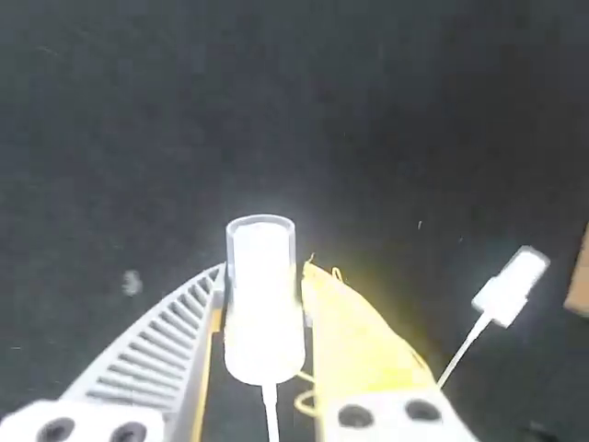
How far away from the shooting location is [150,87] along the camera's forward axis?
211mm

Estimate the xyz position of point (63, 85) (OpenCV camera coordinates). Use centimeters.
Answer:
(-10.9, -6.4, 20.9)

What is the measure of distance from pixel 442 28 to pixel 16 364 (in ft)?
0.964

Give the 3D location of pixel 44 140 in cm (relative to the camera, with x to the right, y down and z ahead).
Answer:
(-12.1, -3.7, 21.4)

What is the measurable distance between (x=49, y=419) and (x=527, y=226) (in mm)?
250

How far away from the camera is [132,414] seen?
71 mm

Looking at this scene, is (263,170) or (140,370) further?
(263,170)

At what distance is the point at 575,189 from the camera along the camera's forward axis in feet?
0.786

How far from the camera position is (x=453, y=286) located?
24.5cm

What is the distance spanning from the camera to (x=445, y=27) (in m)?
0.217

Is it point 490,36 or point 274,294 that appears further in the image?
point 490,36

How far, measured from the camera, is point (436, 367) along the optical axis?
9.95 inches

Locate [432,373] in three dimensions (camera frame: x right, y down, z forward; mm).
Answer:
(89, 96, 253)

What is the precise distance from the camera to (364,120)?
223 millimetres

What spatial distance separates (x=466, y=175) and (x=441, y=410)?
0.602 ft

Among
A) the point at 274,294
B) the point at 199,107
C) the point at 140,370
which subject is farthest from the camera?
the point at 199,107

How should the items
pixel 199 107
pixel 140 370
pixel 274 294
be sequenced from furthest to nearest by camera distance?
pixel 199 107 > pixel 274 294 > pixel 140 370

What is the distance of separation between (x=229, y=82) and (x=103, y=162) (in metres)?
0.077

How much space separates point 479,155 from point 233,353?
177 millimetres

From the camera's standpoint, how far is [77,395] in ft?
0.255

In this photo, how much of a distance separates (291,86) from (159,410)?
0.175m

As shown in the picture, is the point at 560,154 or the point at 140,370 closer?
the point at 140,370

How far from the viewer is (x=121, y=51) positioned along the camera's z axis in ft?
0.679
